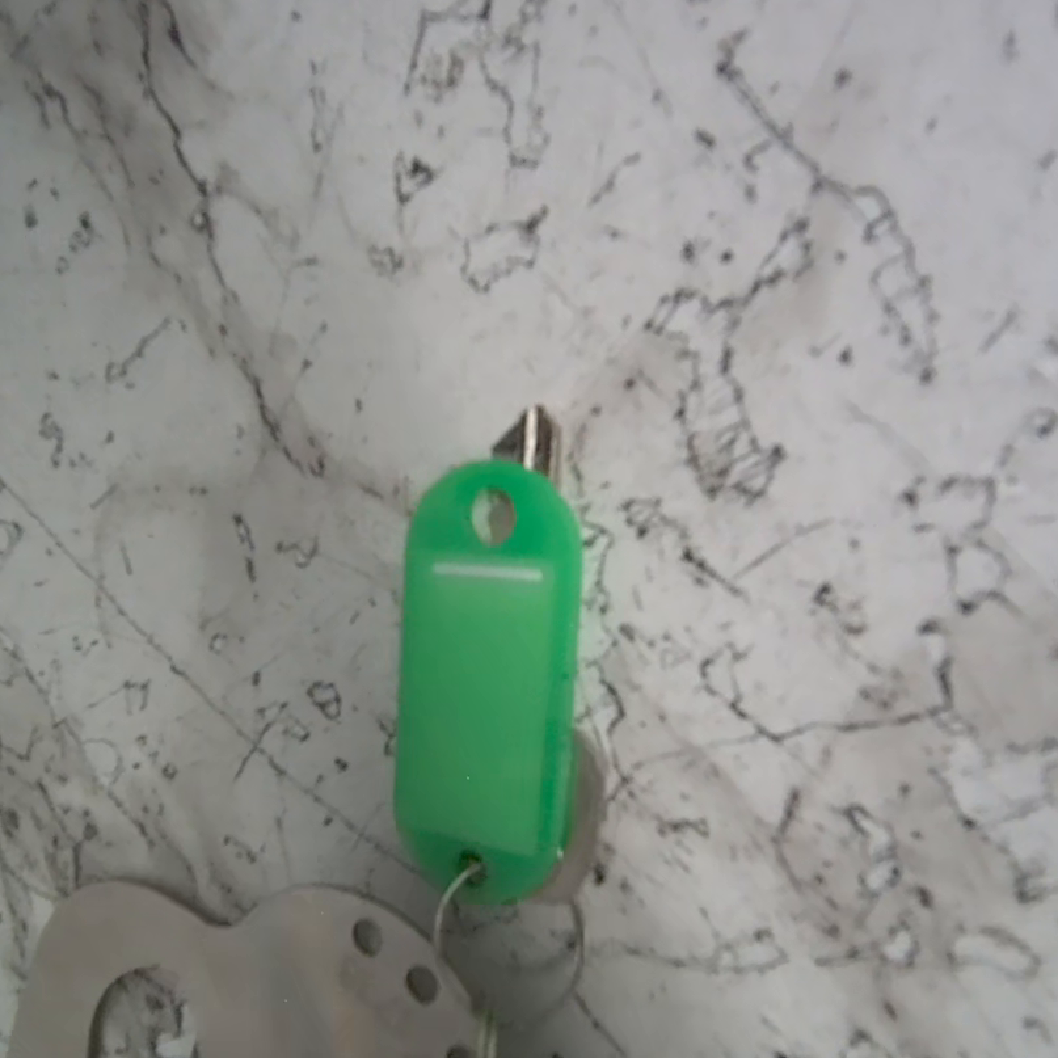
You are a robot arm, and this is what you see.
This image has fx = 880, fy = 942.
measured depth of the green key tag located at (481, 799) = 10.1 centimetres
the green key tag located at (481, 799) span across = 2.0 centimetres
